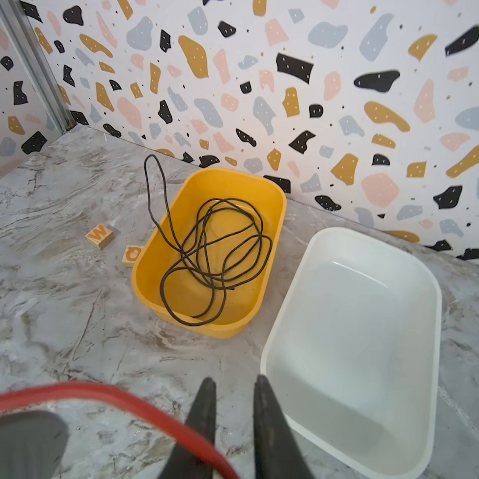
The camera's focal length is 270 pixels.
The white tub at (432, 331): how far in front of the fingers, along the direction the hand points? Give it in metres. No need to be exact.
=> 0.16m
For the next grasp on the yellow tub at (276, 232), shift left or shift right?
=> right
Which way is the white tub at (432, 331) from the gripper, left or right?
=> right
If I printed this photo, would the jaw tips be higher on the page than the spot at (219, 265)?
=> no
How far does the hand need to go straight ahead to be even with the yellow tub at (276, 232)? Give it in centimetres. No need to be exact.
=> 27cm
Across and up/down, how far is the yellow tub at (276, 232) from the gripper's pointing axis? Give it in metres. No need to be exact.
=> 0.06m right, then 0.07m down
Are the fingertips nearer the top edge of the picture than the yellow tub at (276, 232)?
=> no
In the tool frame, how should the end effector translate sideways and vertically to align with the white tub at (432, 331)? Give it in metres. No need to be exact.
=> 0.22m right, then 0.13m down
